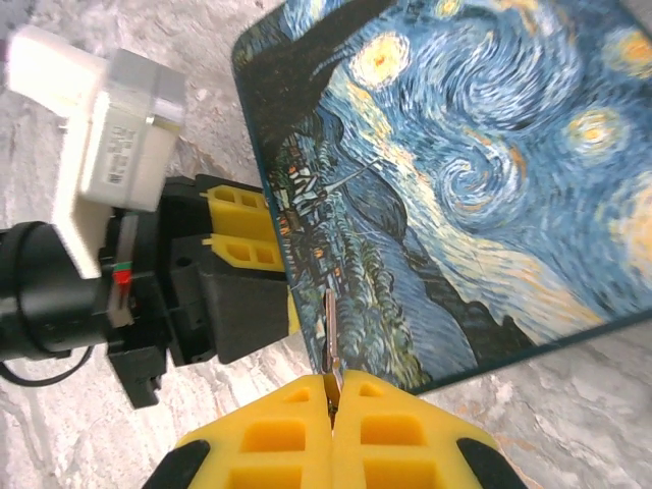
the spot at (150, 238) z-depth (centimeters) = 15.6
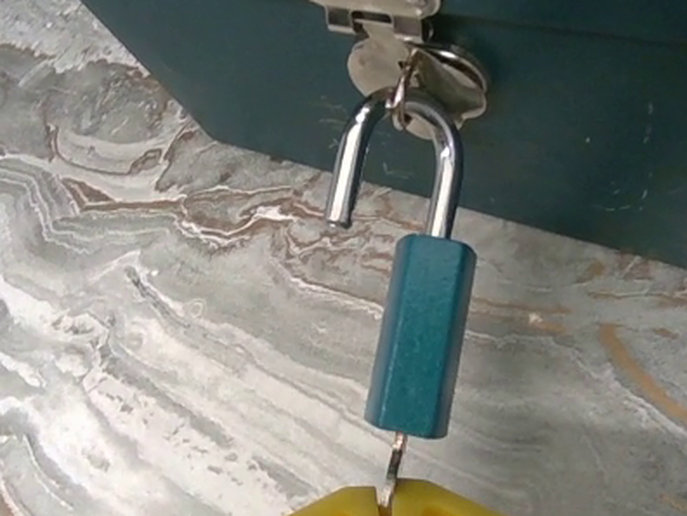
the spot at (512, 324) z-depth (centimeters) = 12.3
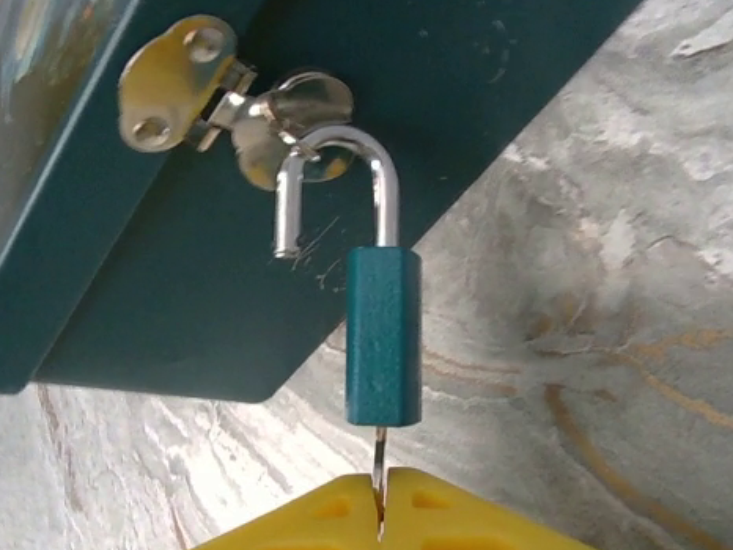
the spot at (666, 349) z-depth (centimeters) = 9.2
